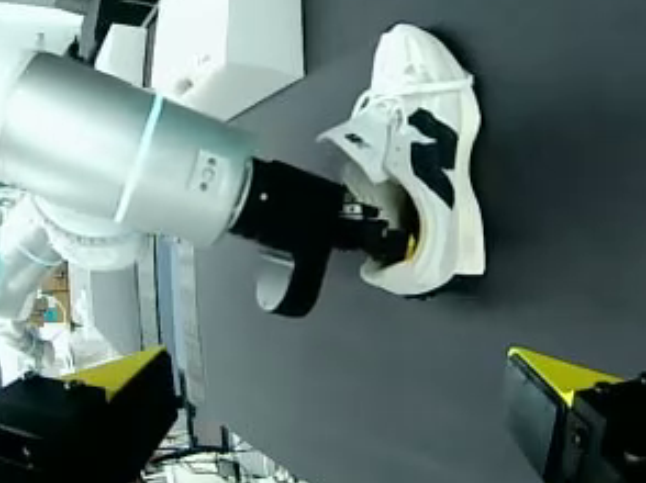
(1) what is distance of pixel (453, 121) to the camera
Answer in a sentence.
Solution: The camera is separated from pixel (453, 121) by 17.1 in.
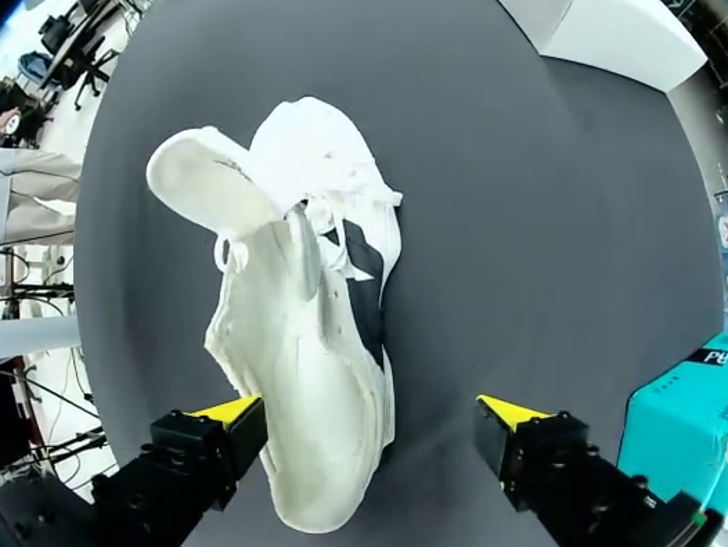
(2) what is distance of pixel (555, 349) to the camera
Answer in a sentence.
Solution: The camera is separated from pixel (555, 349) by 8.2 in.
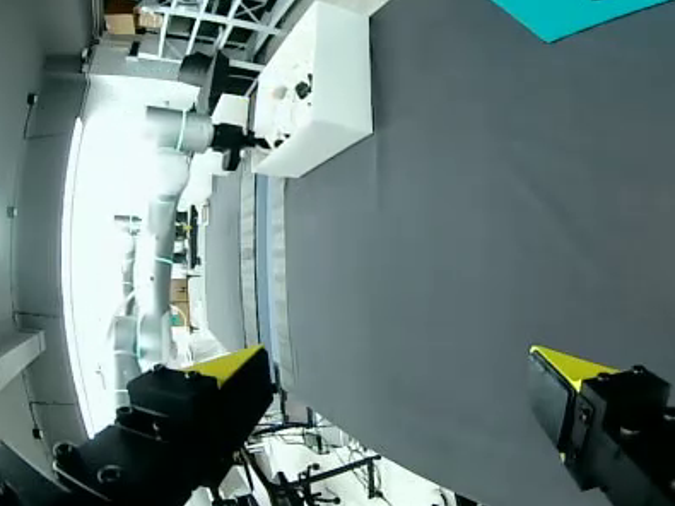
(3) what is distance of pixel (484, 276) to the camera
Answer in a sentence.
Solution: The camera is separated from pixel (484, 276) by 18.3 in.
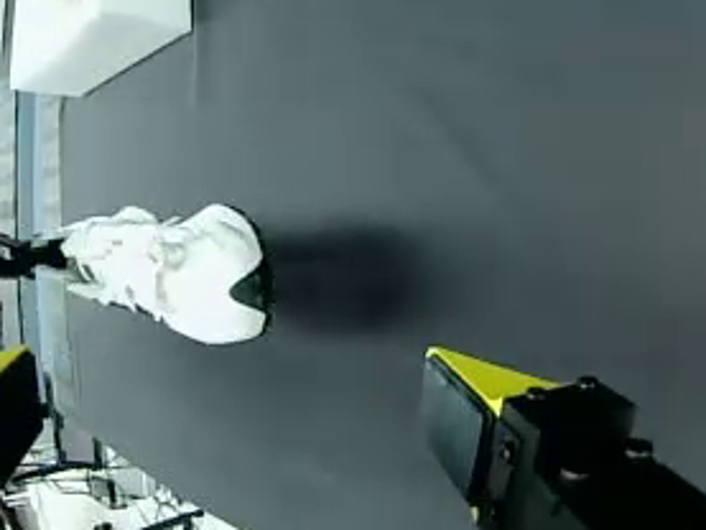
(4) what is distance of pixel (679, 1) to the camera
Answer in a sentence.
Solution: The camera is separated from pixel (679, 1) by 11.7 in.
